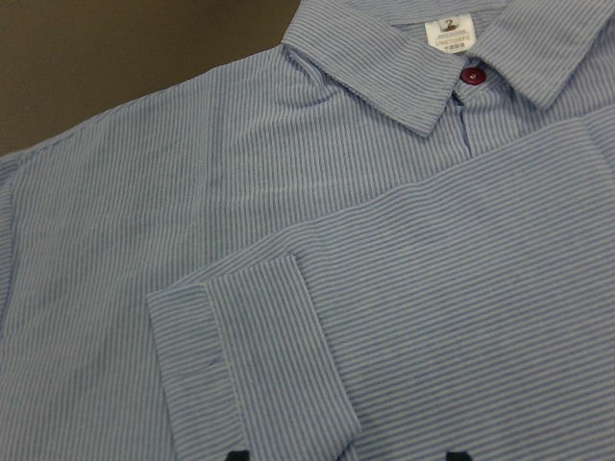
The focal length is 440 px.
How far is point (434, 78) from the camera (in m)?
0.239
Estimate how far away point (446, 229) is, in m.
0.207
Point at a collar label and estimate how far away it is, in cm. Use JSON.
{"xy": [452, 34], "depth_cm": 25.3}
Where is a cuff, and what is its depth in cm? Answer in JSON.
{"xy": [253, 384], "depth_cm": 19.3}
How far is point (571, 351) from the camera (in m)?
0.177
